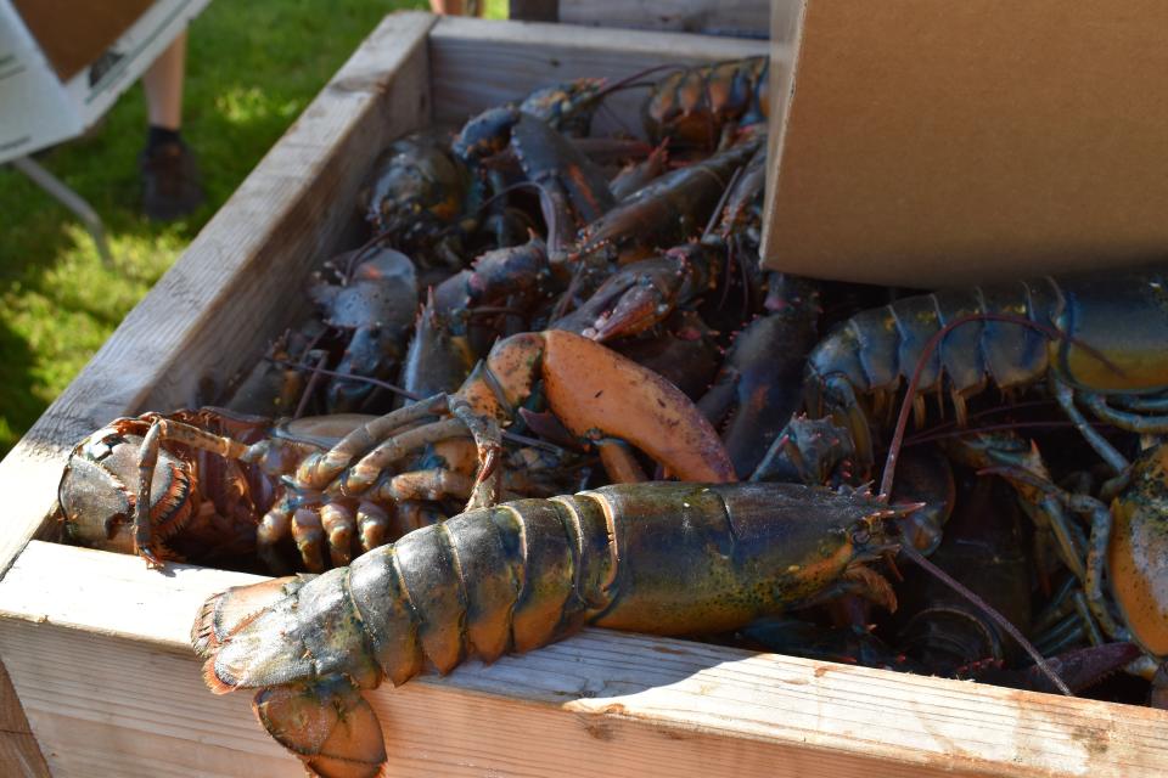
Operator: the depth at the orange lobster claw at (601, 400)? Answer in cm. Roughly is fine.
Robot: 61 cm from the camera.
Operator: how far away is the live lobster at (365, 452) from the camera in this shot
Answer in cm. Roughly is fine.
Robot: Maybe 61 cm.
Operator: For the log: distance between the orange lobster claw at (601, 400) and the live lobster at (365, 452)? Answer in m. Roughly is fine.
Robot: 0.10 m or so.
